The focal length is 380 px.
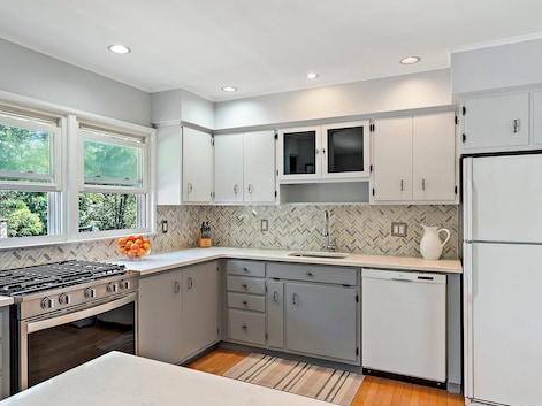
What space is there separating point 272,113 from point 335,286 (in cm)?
178

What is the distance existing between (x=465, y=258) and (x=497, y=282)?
0.25 metres

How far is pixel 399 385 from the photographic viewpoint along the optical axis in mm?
2955

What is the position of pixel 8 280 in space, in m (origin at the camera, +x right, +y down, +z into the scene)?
(-1.54, 0.45, 2.24)

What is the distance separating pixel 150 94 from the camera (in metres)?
3.81

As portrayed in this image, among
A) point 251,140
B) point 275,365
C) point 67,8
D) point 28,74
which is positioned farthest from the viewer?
point 251,140

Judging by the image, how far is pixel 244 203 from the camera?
13.1ft

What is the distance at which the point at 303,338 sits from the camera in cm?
333

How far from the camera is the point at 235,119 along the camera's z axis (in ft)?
13.1

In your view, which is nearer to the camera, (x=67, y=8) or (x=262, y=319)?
(x=67, y=8)

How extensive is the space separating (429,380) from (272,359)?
1339 millimetres

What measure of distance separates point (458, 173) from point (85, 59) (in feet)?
9.99

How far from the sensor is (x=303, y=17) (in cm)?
234

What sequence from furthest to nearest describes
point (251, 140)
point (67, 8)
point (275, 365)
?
point (251, 140) → point (275, 365) → point (67, 8)

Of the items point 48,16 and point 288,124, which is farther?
point 288,124

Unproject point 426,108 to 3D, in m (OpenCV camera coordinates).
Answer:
(1.28, -0.77, 3.19)

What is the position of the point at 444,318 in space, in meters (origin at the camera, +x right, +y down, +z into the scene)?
(1.29, 0.85, 2.82)

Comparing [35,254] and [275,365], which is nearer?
[35,254]

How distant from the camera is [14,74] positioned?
2.61 m

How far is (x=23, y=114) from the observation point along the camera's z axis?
107 inches

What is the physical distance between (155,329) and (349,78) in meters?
2.66

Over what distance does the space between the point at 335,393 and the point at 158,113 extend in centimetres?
295

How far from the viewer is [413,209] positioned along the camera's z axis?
3.53 meters
